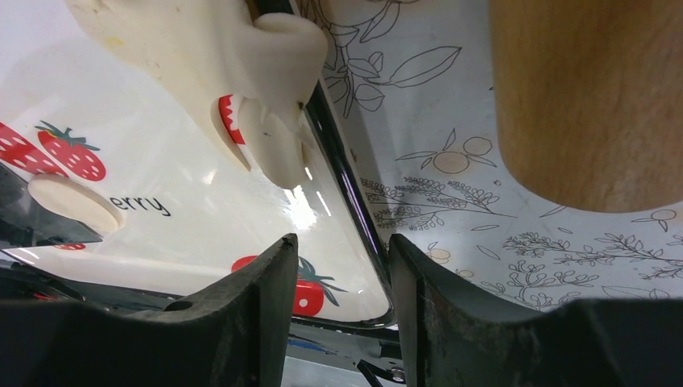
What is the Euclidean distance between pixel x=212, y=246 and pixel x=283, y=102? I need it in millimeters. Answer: 147 millimeters
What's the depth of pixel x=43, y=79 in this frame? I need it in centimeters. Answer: 13.1 centimeters
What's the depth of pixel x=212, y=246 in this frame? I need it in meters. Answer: 0.214 meters
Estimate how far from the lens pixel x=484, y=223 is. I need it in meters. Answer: 0.139 meters
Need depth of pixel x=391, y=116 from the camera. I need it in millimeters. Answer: 109 millimeters
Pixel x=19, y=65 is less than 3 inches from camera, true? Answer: nope
